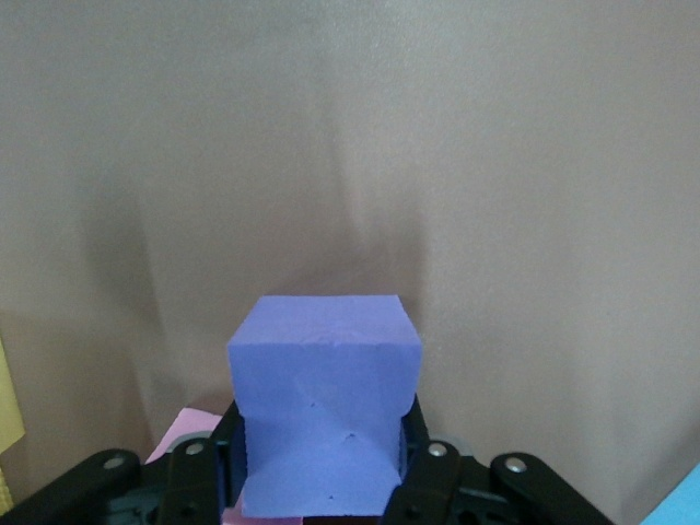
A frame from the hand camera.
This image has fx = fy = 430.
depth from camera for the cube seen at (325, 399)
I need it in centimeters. 13.0 cm.
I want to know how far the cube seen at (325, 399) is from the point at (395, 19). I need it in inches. 5.7 in.
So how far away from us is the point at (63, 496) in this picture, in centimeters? 9.4 cm.
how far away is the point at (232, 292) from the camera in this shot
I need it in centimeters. 18.5 cm.
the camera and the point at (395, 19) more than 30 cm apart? No.
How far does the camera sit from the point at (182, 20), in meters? 0.164 m.
